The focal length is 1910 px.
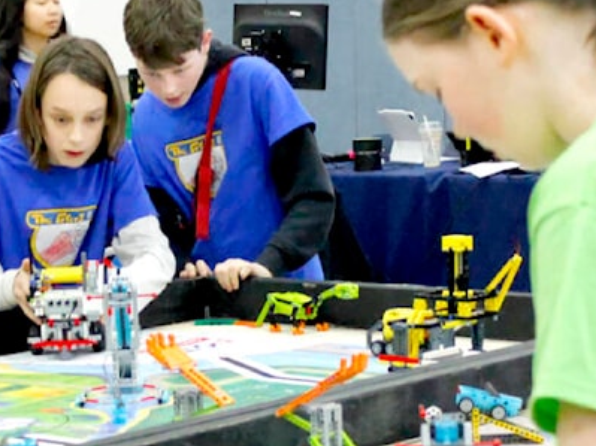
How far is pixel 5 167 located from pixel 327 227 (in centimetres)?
74

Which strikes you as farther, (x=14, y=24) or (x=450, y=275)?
(x=14, y=24)

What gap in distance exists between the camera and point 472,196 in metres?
5.81

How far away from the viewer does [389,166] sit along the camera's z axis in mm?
6313

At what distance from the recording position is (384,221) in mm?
6077

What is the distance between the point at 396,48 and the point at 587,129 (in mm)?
146

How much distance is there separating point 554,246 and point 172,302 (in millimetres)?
2458

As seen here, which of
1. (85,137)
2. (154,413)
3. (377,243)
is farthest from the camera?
(377,243)

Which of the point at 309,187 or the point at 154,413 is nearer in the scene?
the point at 154,413

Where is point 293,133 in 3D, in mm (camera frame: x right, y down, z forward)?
(-9, -183, 3923)

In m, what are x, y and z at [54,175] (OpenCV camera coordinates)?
(-0.44, -0.09, 3.46)

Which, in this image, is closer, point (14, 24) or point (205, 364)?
point (205, 364)

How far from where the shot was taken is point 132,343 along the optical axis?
2.85 m

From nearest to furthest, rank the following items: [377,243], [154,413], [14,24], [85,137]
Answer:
1. [154,413]
2. [85,137]
3. [14,24]
4. [377,243]

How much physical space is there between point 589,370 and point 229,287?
8.21 ft

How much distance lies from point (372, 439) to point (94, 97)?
1.13 meters

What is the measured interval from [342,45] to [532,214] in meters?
7.13

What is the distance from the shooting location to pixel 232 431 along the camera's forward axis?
2306 millimetres

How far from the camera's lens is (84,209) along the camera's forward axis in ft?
11.4

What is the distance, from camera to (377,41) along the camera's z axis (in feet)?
26.4

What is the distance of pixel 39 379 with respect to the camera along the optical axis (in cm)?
301

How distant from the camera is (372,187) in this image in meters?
6.06

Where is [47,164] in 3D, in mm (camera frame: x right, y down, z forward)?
(-452, -105, 3435)
